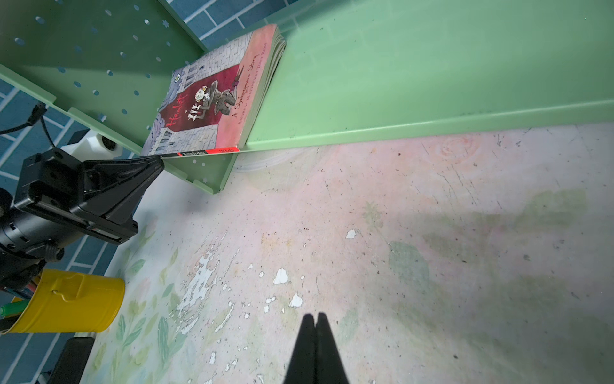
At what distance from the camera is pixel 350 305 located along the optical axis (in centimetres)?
21.7

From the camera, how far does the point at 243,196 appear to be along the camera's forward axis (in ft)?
1.186

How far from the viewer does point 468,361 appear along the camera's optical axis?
16.3 centimetres

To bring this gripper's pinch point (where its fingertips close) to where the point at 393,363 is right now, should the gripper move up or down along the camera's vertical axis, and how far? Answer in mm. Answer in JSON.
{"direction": "down", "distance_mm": 78}

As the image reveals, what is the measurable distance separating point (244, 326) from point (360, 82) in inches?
10.77

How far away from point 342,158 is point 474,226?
0.163m

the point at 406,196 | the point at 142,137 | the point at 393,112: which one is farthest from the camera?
the point at 142,137

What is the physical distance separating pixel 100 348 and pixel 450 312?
55.3cm

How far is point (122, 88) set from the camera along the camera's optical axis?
279 mm

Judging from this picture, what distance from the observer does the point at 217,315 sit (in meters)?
0.289

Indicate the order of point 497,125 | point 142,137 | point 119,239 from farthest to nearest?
point 142,137 > point 119,239 > point 497,125

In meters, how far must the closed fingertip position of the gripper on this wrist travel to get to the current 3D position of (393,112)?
0.118

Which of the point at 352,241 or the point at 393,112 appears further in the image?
the point at 352,241

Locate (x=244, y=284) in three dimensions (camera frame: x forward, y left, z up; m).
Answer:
(0.288, 0.090, -0.105)

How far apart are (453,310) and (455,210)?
0.275 ft

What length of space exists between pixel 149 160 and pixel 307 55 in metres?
0.205

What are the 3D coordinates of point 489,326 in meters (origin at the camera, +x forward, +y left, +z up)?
(0.165, -0.136, -0.090)

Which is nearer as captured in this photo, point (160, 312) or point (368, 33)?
point (368, 33)

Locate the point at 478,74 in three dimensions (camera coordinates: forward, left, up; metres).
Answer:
(0.116, -0.089, 0.063)

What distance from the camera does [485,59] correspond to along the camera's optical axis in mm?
117

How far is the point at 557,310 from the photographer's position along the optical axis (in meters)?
0.152

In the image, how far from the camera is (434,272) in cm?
19.5

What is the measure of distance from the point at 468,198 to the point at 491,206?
1.9 centimetres

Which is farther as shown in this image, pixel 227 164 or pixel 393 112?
pixel 227 164

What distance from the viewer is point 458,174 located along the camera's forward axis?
0.718ft

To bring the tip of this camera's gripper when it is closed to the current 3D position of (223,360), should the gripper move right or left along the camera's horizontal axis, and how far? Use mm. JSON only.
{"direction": "left", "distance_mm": 106}

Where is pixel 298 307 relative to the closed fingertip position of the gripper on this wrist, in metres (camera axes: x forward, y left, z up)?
(0.147, 0.014, -0.060)
